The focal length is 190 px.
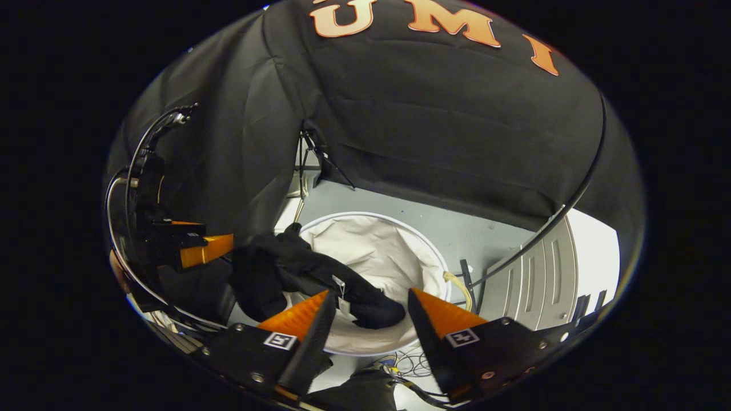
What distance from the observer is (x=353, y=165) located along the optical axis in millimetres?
911

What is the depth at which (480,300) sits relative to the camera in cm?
62.3

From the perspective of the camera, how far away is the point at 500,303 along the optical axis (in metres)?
0.42

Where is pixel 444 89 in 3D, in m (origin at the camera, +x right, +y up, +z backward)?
(0.303, 0.532, -0.517)

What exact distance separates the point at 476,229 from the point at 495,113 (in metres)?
0.65

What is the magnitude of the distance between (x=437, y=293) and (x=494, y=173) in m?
0.69

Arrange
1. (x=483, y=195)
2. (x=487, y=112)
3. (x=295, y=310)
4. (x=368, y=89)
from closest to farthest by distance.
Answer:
(x=295, y=310)
(x=487, y=112)
(x=368, y=89)
(x=483, y=195)

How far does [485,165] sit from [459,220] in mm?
352

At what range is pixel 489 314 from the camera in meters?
0.47

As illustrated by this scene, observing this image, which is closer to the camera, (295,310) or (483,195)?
(295,310)

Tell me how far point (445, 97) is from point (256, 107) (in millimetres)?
840

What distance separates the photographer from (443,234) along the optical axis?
84.8 cm

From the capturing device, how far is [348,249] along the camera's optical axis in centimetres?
49.1

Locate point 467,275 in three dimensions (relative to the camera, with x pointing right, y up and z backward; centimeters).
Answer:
(46.5, -34.7, -70.2)

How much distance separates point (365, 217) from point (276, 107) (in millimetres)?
785

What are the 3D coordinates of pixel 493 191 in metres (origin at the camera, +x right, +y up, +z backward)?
(0.617, 0.102, -0.735)

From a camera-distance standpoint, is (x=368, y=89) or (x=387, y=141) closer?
(x=368, y=89)

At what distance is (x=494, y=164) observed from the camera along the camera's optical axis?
0.64m

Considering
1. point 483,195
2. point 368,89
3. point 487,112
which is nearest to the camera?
point 487,112

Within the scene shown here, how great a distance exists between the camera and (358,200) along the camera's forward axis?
96.4cm

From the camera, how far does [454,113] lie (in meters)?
0.57

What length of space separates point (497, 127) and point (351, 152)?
704mm

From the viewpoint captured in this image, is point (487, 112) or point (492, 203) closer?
point (487, 112)
